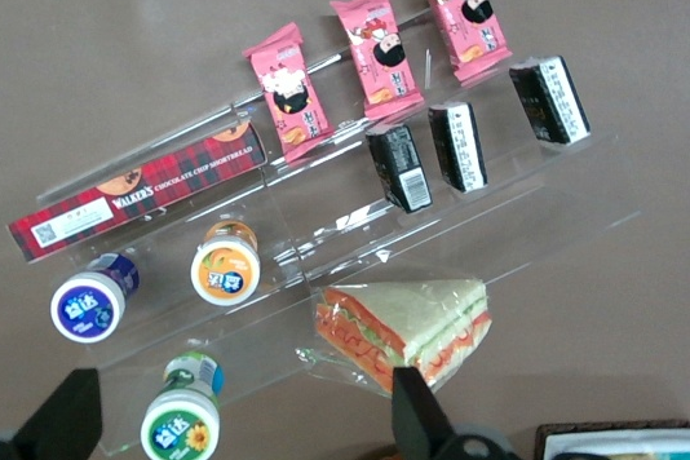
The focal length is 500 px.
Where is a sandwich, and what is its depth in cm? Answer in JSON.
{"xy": [424, 326], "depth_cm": 34.0}
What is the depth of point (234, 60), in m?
0.53
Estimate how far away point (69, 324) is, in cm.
39.7
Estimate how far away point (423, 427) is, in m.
0.11
